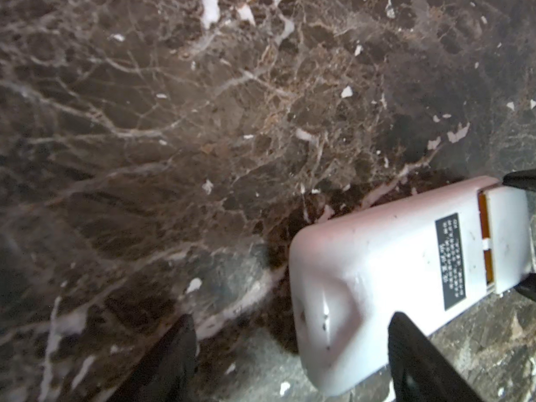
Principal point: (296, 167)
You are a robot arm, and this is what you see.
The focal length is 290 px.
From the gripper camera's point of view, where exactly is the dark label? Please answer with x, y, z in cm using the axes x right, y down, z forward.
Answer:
(7.2, 3.7, 13.0)
